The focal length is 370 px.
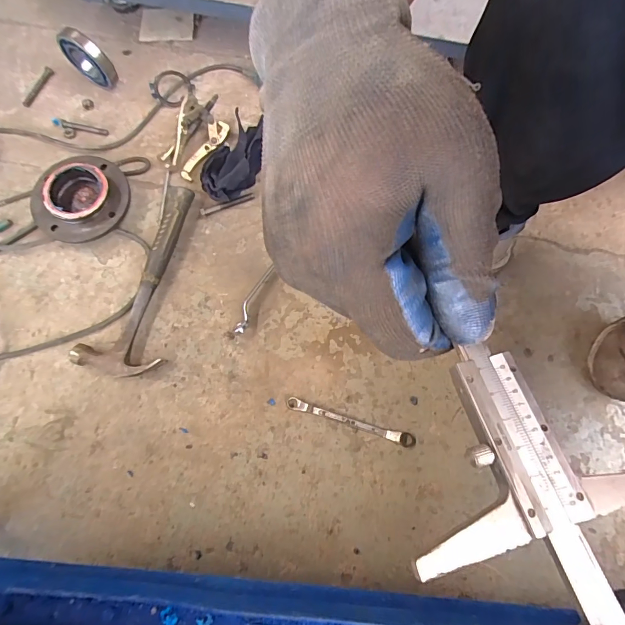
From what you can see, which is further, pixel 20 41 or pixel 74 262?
pixel 20 41

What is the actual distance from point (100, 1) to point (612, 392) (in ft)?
3.70

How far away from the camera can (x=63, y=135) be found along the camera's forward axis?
664mm

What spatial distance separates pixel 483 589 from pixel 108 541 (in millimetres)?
533

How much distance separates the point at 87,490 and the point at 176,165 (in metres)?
0.53

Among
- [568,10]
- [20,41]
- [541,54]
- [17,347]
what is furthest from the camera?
[20,41]

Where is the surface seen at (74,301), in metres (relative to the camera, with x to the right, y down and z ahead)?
(-0.391, -0.018, 0.602)

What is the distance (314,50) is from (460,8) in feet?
2.26

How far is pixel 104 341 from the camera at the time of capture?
58.7 centimetres

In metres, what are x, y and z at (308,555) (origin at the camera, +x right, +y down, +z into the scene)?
(-0.005, 0.345, 0.521)

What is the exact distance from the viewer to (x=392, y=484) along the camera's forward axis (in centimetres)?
53.8

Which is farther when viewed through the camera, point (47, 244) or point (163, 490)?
point (47, 244)

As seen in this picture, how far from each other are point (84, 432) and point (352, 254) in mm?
595

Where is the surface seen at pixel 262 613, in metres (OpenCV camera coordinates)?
(-0.044, 0.263, 0.321)

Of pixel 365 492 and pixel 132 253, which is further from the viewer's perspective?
pixel 132 253

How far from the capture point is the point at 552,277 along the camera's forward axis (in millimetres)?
626

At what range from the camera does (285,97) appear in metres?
0.14

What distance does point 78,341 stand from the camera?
585mm

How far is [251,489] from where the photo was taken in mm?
542

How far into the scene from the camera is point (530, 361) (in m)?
0.59

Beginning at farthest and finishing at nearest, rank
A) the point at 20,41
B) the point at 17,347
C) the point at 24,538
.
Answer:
the point at 20,41
the point at 17,347
the point at 24,538

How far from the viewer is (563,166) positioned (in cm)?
25.2

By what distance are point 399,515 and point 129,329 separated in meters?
0.49
